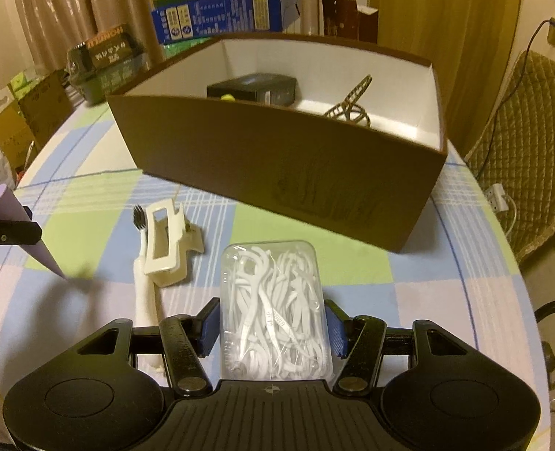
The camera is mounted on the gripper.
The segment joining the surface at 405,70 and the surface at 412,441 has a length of 41 centimetres.
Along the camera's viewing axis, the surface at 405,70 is 31 centimetres out.
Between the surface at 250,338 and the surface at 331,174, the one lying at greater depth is the surface at 331,174.
